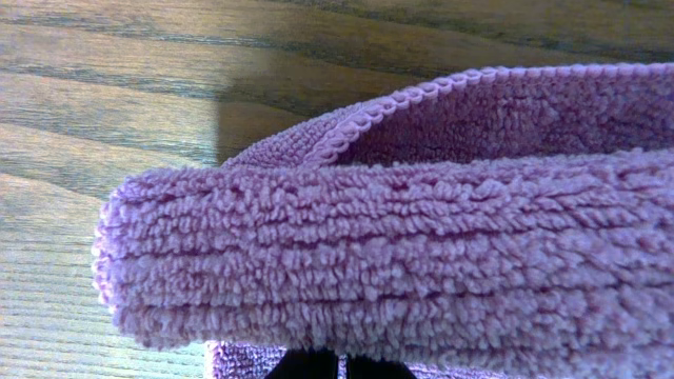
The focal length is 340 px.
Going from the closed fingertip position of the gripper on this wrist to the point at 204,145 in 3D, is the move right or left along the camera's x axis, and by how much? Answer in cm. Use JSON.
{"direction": "left", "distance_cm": 3.2}

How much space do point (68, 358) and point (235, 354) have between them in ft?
0.208

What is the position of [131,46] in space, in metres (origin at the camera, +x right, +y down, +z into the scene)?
(-0.047, -0.032, 0.076)

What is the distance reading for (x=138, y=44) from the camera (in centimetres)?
7.5

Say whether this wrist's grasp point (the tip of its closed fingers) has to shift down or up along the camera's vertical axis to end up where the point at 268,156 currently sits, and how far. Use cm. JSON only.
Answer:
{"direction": "up", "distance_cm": 4.1}

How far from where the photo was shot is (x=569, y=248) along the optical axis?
4.7cm

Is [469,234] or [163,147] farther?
[163,147]

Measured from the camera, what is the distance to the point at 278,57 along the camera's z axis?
0.075 m

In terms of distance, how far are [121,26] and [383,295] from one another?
78 millimetres

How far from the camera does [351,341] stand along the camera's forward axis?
53 millimetres

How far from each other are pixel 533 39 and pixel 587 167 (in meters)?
0.036

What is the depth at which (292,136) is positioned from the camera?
0.069 m

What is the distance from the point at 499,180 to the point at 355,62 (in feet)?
0.135

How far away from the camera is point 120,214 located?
5.1 cm

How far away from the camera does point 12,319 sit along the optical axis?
0.104 m

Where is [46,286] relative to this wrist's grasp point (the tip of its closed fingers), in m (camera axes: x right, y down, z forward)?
(-0.085, -0.005, 0.004)

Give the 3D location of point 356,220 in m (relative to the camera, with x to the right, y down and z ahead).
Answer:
(0.002, 0.004, 0.049)

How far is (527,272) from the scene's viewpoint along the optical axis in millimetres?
48

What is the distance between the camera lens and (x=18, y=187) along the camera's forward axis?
0.292 ft

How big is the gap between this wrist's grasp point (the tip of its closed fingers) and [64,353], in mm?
90

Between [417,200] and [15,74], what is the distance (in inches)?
3.79

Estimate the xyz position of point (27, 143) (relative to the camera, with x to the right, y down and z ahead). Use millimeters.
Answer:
(-78, -12, 85)

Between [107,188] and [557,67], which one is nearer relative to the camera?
[557,67]
